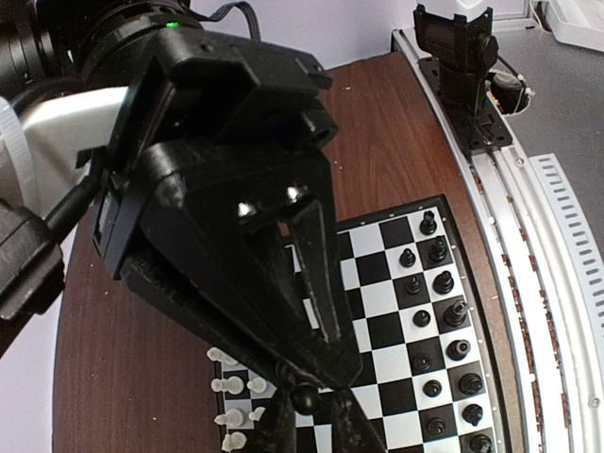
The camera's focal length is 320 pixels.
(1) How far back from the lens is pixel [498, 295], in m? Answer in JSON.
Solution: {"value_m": 0.28}
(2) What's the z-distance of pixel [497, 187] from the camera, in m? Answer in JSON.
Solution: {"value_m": 0.31}
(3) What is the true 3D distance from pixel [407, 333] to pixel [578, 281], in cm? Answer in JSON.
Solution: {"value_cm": 19}
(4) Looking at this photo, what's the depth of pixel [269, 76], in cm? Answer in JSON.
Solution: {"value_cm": 7}
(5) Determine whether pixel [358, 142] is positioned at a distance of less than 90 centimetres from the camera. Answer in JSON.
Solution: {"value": true}
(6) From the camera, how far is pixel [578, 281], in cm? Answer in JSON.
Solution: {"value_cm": 24}
